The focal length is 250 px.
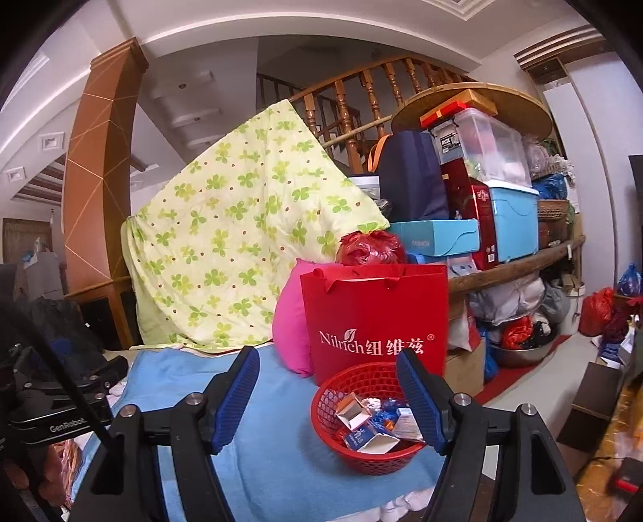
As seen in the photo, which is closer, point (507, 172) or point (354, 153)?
point (507, 172)

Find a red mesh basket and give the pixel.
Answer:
[371, 459]

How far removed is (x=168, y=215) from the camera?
1.173 m

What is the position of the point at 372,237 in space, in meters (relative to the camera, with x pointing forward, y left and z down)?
(0.732, -0.142, -0.137)

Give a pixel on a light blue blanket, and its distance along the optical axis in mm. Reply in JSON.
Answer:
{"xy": [273, 437], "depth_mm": 471}

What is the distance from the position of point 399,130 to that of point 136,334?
1920 millimetres

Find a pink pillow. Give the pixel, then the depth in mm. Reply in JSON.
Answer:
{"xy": [291, 329], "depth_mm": 774}

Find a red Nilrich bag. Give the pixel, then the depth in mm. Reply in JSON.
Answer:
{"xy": [376, 317], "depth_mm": 484}

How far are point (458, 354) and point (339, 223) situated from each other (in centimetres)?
69.6

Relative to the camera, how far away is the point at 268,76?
9.919ft

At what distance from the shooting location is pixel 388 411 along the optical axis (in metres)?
0.432

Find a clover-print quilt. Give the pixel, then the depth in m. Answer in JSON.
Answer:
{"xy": [245, 225], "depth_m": 1.270}

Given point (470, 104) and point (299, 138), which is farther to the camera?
point (299, 138)

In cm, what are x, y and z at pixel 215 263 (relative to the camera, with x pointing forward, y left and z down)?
(124.4, 59.8, -10.7)

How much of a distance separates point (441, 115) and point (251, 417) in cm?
129.3

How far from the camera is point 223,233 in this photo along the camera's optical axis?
1.249 metres

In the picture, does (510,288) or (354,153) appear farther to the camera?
(354,153)

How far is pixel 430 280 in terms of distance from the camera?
1.431 feet

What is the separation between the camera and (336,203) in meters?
0.919

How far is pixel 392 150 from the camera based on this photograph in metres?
0.765

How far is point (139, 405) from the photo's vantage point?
0.579m

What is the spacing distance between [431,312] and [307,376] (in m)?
0.451
